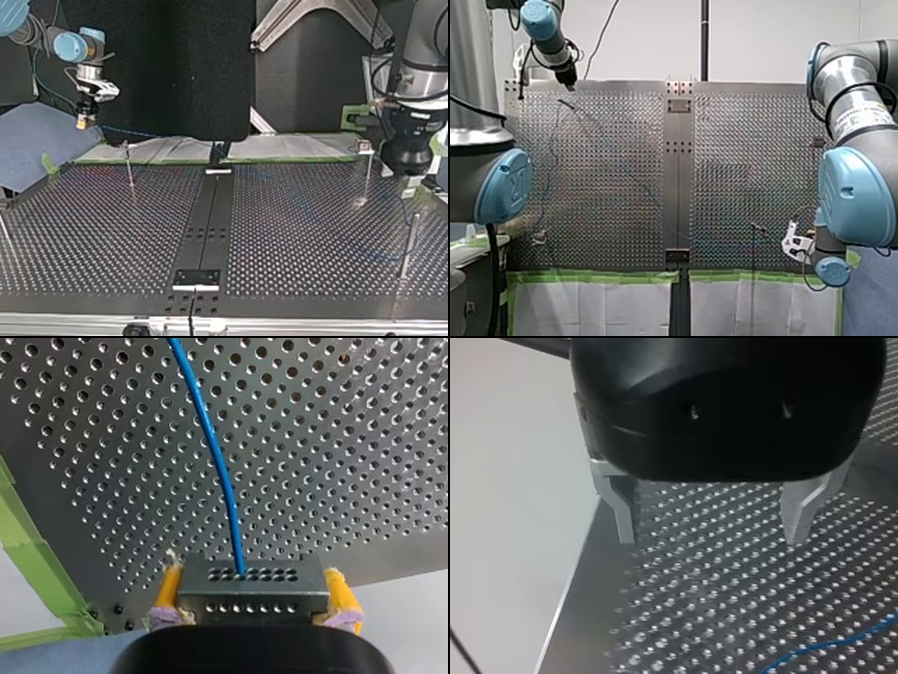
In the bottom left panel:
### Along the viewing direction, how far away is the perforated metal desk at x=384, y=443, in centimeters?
36.3 centimeters.

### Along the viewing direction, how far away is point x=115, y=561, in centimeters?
43.6 centimeters.

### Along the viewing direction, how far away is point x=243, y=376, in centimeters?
32.6 centimeters.

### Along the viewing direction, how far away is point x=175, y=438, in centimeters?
35.5 centimeters.

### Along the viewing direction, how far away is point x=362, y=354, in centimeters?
31.8 centimeters.

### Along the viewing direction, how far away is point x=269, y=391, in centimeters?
33.4 centimeters.

